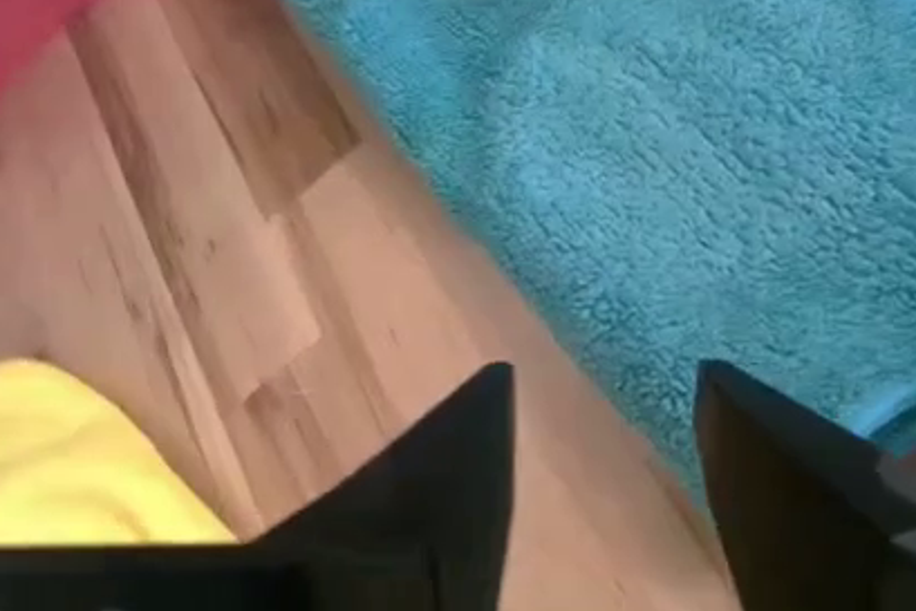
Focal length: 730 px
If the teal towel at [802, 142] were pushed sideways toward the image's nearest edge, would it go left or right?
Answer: right
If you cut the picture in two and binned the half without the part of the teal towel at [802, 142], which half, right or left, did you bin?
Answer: left
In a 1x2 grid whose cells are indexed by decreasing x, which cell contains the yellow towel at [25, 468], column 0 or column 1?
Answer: column 1
